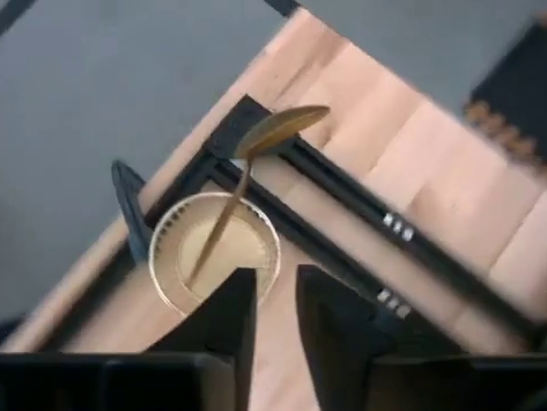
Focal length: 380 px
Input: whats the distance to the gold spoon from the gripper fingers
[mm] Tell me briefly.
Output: 91 millimetres from the fingertips.
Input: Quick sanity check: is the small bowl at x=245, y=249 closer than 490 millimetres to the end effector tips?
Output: Yes.
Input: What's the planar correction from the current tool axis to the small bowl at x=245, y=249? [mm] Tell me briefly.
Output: It's 10 millimetres to the left and 94 millimetres down.
